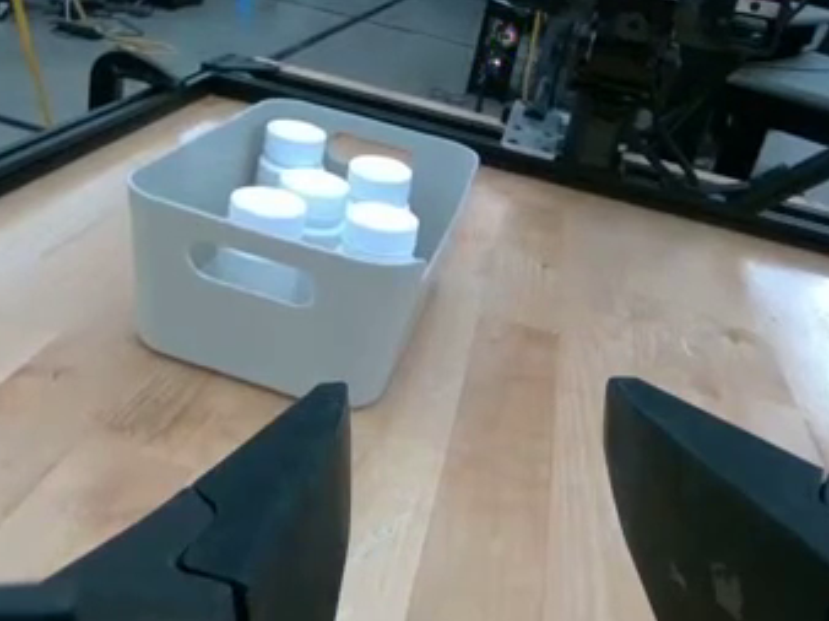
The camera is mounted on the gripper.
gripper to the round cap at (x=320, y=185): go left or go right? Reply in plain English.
Confirmed: left.
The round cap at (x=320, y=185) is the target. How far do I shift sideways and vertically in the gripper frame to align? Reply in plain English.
Shift 5.2 cm to the left and 4.5 cm down.
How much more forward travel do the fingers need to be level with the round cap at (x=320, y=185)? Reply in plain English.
That'd be 30.1 cm.
